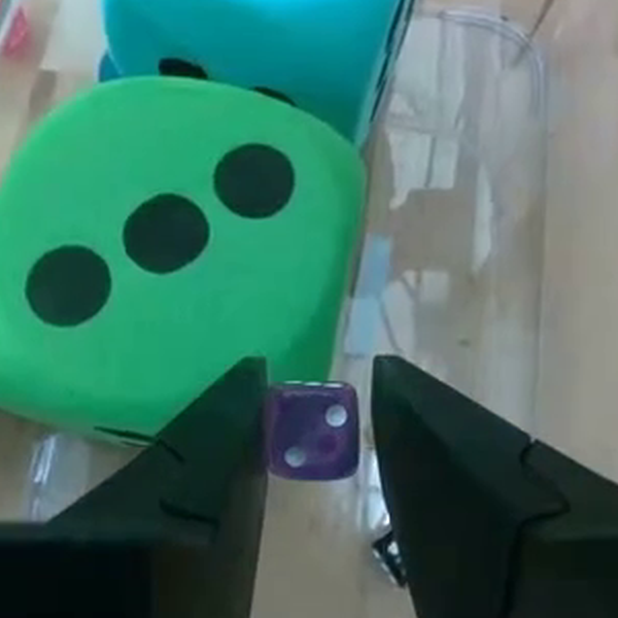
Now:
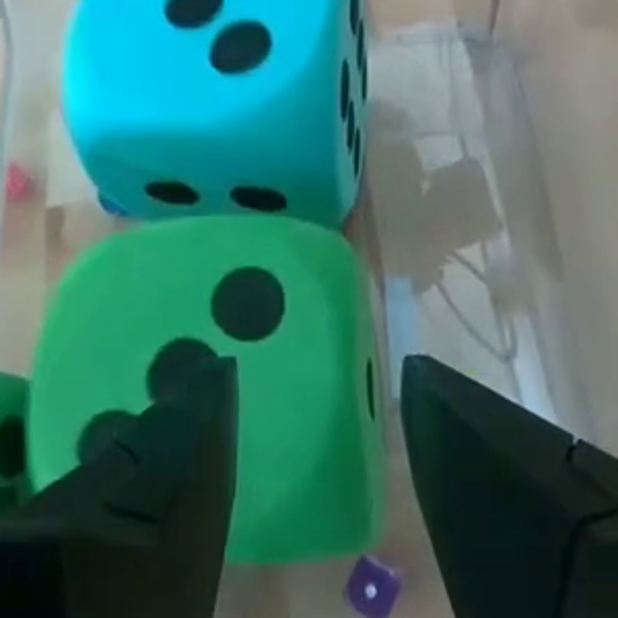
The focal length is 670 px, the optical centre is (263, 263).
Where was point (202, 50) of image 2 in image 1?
out of view
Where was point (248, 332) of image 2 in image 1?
[247, 207]
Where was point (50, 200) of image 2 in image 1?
[46, 63]
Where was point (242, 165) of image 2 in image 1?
[274, 58]
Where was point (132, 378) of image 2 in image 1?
[109, 219]
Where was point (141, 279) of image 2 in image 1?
[144, 127]
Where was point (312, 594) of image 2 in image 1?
hidden
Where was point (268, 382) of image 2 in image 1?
[254, 261]
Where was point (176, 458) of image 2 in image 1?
on the gripper
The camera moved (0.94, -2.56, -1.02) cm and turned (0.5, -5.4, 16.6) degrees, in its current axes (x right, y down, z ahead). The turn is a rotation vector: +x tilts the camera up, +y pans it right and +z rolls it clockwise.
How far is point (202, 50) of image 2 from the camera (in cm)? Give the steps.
In image 1: out of view, so can't triangulate
Estimated depth: about 17.7 cm
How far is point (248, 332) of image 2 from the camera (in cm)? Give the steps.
In image 1: (247, 207)
Lens distortion: small
Corrected for the turn = (247, 207) rotated by (-0.5, 5.4, -16.6) degrees = (295, 211)
Disparity in y = 211 - 332 = -121 px
Pixels from centre = 211 - 263 = -52 px
Depth = (focal length * move down - pixels from centre * move ahead) / disparity = (670 * (-2.56) - (-52) * (-1.02)) / (-121) = (-1715.2 - 53.04) / (-121) = -1768.24 / (-121) = 14.6 cm
